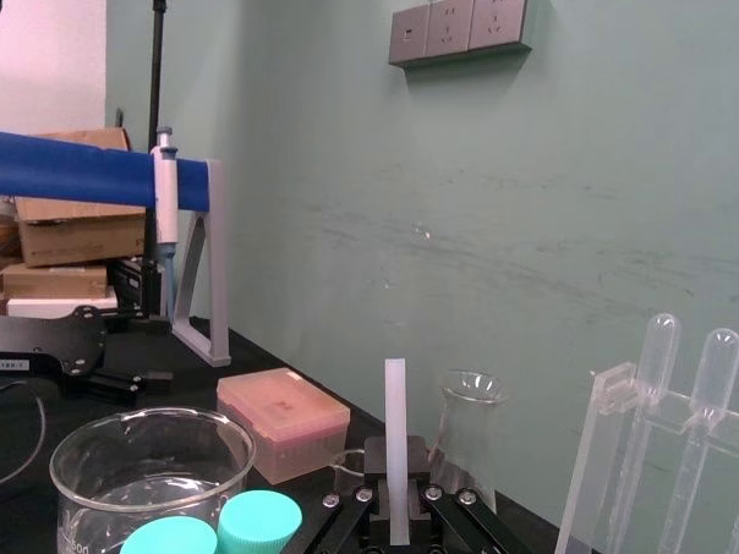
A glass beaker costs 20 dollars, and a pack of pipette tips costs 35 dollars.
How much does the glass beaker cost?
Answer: 20 dollars
Which is closer: the point near 394,442, the point at 720,125?
Answer: The point near 394,442.
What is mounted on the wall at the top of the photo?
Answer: It is a row of grey electrical sockets.
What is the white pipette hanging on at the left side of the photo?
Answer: The pipette is hanging on a blue bar held up by a grey stand.
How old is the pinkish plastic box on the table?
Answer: The photo can't tell.
